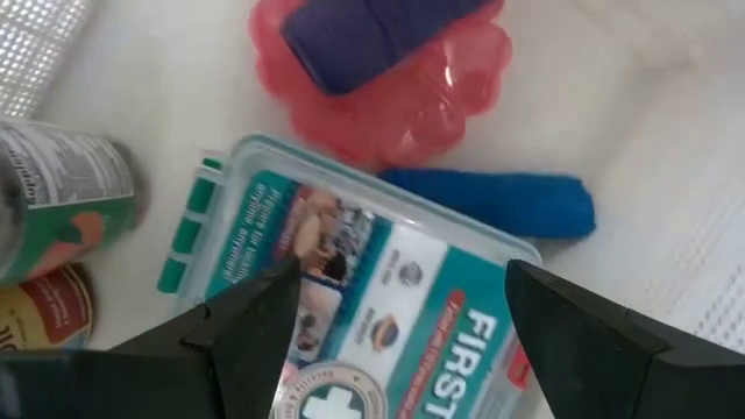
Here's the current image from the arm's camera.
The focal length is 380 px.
Would a block dropped immediately to the image-right of the blue tube at pixel (495, 204) crowd the space between the blue tube at pixel (495, 204) and the printed bottle at pixel (59, 198)?
no
If a divider were set up midway between the blue tube at pixel (495, 204) and the first-aid packet at pixel (361, 309), which compartment would the blue tube at pixel (495, 204) end up in, from the camera's view: right or left?
right
Moving a pointer rightward across the image, is the first-aid packet at pixel (361, 309) reached after the printed bottle at pixel (59, 198)?
yes
